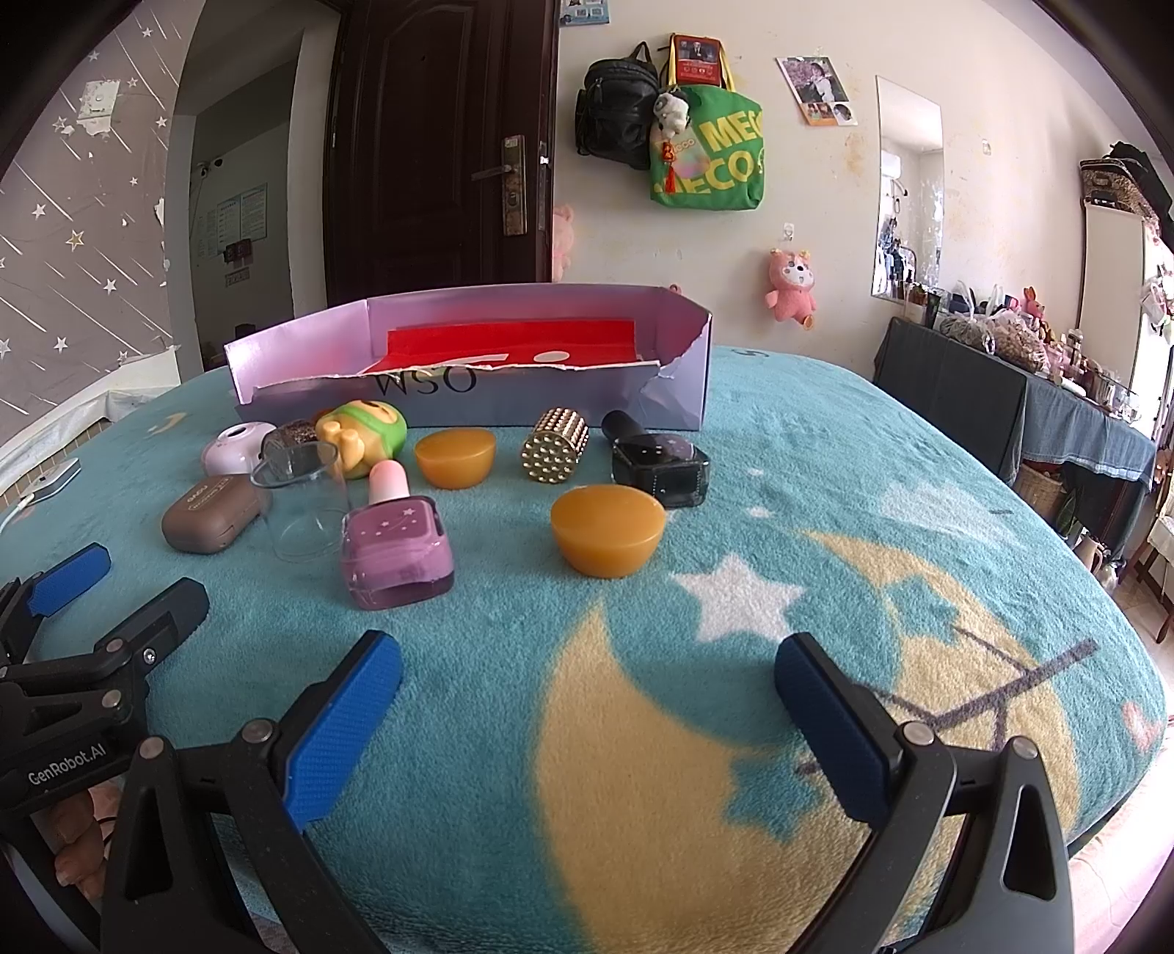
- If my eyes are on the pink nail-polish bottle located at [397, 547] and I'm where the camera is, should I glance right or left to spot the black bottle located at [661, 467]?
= right
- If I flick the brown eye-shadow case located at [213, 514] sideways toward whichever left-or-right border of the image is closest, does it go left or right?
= left
